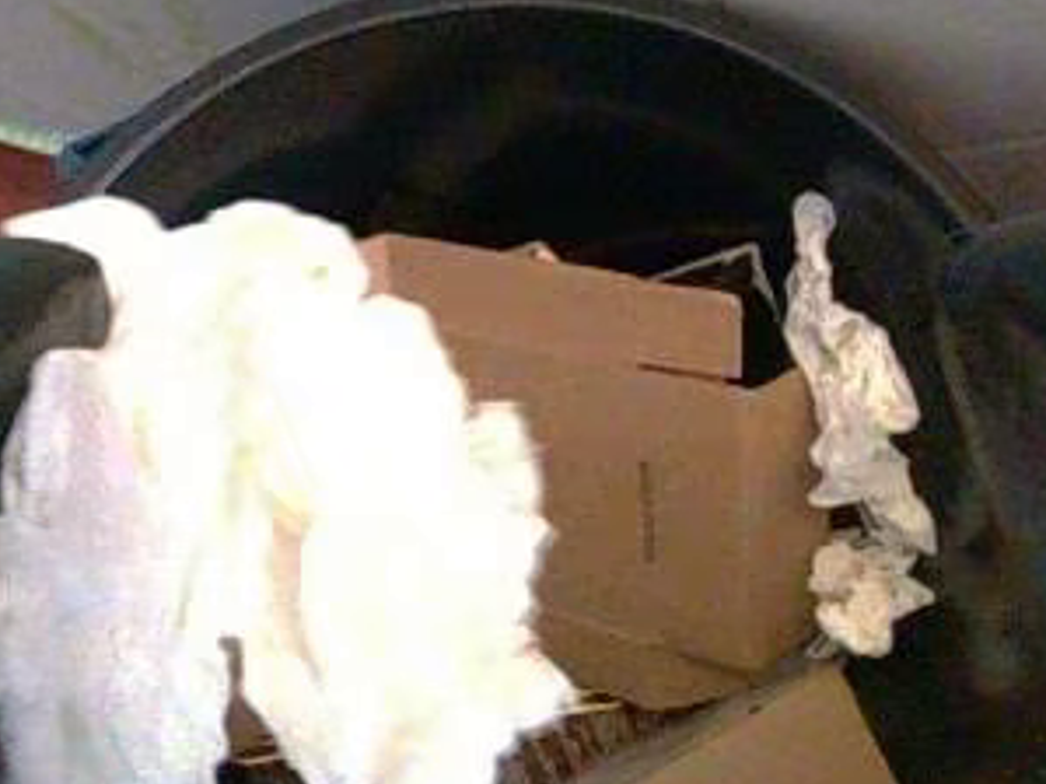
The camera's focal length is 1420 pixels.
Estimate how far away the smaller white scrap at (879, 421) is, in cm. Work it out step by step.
Actual span ≈ 2.8 cm
Opposite edges: (819, 427), (920, 417)
Span in the image = √((920 - 819)² + (427 - 417)²) = 101 px
Depth = focal length · actual span / span in the image = 1420 · 2.8 / 101 = 39.4 cm
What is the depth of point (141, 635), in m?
0.09
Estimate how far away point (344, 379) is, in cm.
10.5
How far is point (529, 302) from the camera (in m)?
0.43
